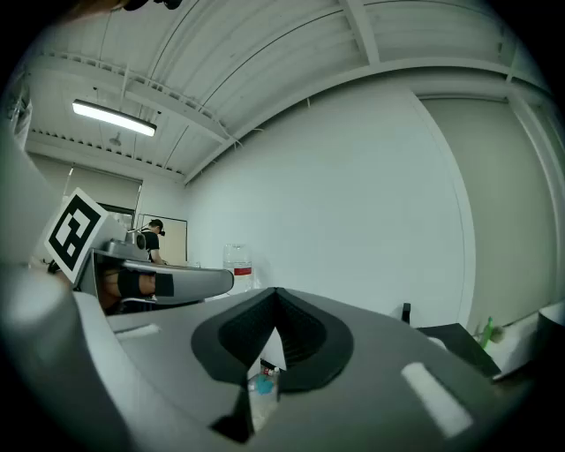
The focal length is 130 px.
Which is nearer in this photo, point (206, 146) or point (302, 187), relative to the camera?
point (302, 187)

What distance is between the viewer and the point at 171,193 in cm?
269.3

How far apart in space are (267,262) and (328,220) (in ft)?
2.198

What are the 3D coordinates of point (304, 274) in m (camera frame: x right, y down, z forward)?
(0.171, 0.400, 0.984)

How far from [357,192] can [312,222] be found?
0.393 m

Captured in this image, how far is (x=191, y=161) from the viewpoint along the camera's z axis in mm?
2408

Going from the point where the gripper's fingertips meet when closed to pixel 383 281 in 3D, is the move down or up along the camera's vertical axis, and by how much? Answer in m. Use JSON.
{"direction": "down", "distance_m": 0.307}

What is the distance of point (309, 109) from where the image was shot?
118.9cm

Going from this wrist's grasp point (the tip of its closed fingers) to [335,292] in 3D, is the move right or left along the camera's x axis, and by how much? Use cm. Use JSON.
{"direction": "right", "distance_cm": 38.0}

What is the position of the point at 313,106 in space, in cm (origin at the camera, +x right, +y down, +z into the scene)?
(34.8, -127.6, 116.0)

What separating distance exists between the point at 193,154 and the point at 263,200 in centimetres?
213.6

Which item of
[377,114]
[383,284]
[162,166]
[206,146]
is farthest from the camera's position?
[162,166]

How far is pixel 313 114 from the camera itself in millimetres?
1145

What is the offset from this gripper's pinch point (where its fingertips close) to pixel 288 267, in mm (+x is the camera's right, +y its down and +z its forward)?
(59, 311, 966)

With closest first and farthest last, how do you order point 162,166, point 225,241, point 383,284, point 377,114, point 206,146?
point 383,284 → point 377,114 → point 225,241 → point 206,146 → point 162,166

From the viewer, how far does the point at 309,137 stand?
113.9 cm

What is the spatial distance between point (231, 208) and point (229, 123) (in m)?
1.284

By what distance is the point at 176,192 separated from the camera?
278.4 centimetres

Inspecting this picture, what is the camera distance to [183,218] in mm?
2777

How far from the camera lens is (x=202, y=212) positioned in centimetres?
220.4

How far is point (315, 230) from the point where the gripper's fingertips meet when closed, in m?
0.919

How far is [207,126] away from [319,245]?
2040 millimetres

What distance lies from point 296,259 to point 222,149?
202.3 cm

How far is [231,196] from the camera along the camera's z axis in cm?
170.7

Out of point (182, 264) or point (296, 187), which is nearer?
point (296, 187)

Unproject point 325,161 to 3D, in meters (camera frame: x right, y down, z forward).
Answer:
(0.358, -0.506, 1.017)

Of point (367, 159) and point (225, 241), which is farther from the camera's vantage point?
point (225, 241)
